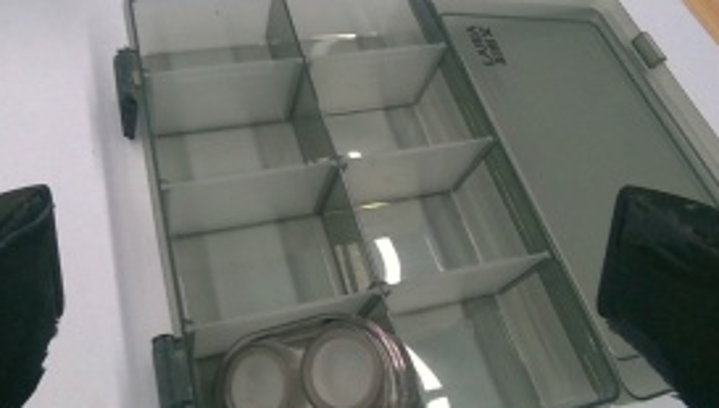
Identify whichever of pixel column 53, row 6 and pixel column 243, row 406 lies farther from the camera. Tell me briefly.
Pixel column 53, row 6.
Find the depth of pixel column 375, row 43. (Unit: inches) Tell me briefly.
About 11.2 inches from the camera.
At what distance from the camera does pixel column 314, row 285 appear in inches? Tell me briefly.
8.9 inches.
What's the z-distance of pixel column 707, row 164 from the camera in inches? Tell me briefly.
11.7 inches, roughly.
